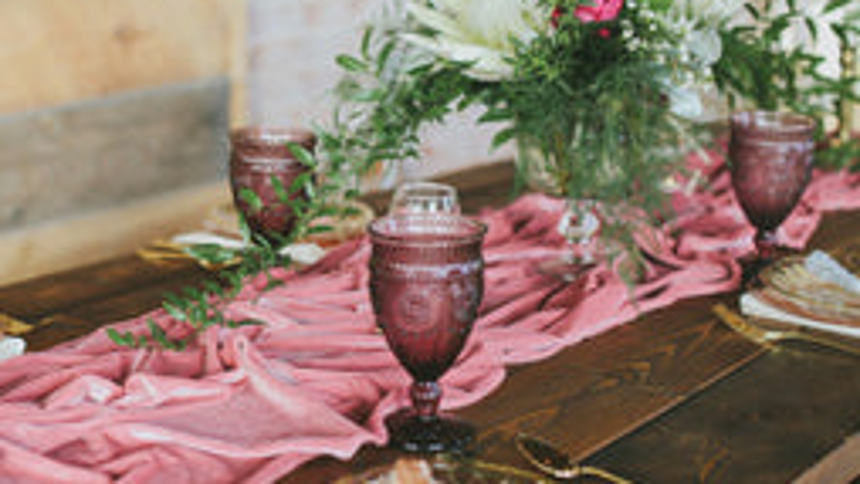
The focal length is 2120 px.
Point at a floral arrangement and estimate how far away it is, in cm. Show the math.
Position in the image: (570, 49)
Edges: (340, 62), (848, 28)
Span in pixels = √((848 - 340)² + (62 - 28)²) = 509 px
True span ≈ 47.3 cm
Depth = focal length × true span / span in pixels = 2120 × 47.3 / 509 = 197.0 cm
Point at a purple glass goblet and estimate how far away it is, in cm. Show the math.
Position in the image: (428, 316)
Edges: (424, 214), (428, 451)
Span in pixels = √((428 - 424)² + (451 - 214)²) = 237 px
True span ≈ 17.7 cm
Depth = focal length × true span / span in pixels = 2120 × 17.7 / 237 = 158.3 cm
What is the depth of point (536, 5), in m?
1.95
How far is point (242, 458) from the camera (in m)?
1.60
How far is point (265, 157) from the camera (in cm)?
198.5
